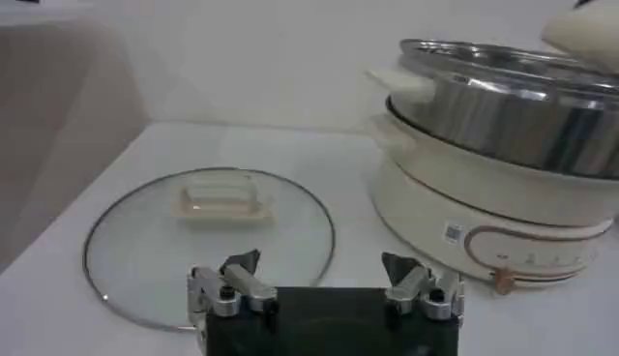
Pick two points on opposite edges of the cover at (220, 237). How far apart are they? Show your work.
Physical size ≈ 28.7 cm
Edge pixels: (91, 284), (320, 201)
Size in the image = √((320 − 91)² + (284 − 201)²) = 244 px
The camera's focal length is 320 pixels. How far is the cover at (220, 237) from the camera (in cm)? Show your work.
Distance from the camera = focal length × physical size ÷ size in the image = 320 × 28.7 ÷ 244 = 37.6 cm
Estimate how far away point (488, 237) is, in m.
0.33
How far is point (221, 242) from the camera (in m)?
0.38
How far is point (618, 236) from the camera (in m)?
0.45
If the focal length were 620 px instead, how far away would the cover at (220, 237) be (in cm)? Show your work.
Distance from the camera = focal length × physical size ÷ size in the image = 620 × 28.7 ÷ 244 = 72.9 cm
